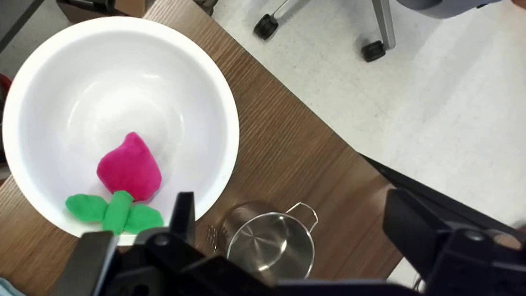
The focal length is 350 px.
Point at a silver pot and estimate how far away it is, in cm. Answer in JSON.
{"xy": [266, 243], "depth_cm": 43.5}
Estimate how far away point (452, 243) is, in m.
0.111
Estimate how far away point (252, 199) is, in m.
0.433
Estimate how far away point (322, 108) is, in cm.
112.8
